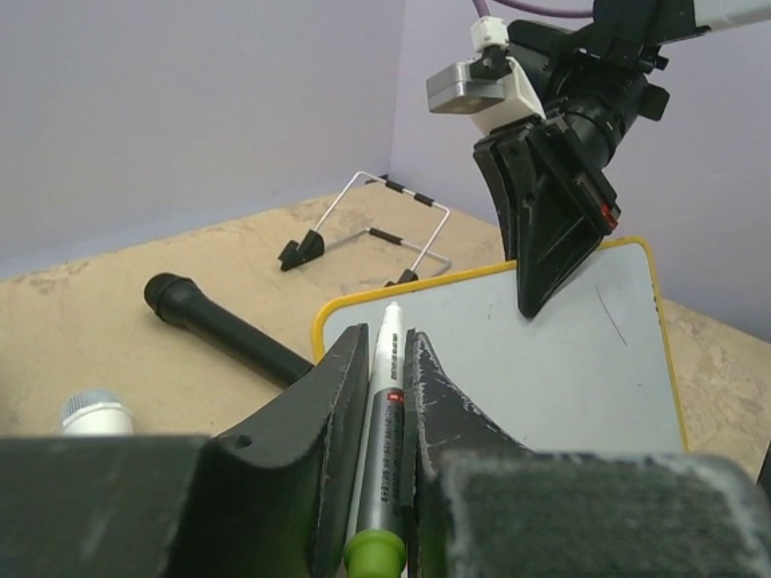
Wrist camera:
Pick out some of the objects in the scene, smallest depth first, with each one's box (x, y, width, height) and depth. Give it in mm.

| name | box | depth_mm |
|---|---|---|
| black microphone | [144, 274, 169, 112] | 511 |
| metal wire stand | [278, 171, 174, 115] | 656 |

